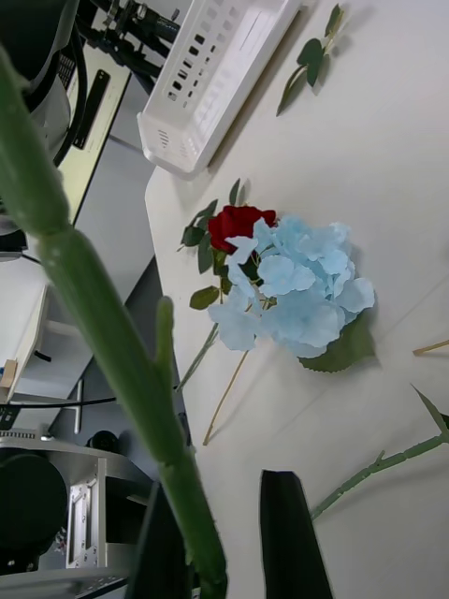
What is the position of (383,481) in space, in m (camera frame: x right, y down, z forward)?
(0.125, 0.138, 0.277)

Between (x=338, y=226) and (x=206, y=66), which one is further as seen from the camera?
(x=206, y=66)

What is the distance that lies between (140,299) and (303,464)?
2853 mm

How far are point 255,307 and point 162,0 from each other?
199.1 centimetres

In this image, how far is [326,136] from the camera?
17.47 inches

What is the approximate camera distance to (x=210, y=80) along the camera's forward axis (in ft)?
2.679

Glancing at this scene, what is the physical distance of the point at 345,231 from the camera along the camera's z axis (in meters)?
0.356

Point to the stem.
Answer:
(112, 346)

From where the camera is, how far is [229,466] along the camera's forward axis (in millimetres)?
431

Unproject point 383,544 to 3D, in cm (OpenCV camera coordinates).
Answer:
(11.9, 17.7, 26.4)

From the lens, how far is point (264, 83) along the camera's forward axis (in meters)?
0.619

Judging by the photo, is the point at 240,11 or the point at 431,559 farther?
the point at 240,11

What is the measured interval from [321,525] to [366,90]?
445 mm

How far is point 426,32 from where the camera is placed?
36.0cm

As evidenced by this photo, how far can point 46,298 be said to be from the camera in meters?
2.938

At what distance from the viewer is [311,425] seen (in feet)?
1.143

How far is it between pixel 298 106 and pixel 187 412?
466 millimetres

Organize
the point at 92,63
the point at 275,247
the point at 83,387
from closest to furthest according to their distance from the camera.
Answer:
the point at 275,247, the point at 92,63, the point at 83,387
